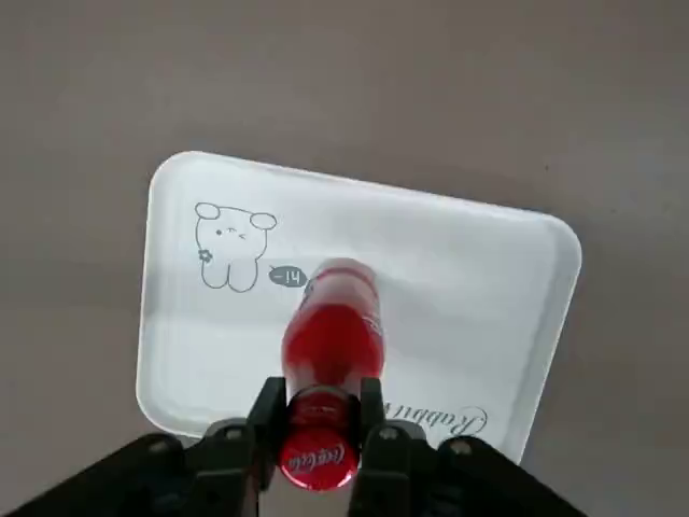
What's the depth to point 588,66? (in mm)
274 millimeters
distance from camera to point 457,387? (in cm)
32.3 centimeters
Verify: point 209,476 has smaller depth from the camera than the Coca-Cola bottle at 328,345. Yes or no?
yes
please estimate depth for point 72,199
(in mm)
304 millimeters
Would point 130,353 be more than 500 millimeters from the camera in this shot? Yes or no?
no
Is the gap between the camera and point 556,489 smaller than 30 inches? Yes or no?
yes
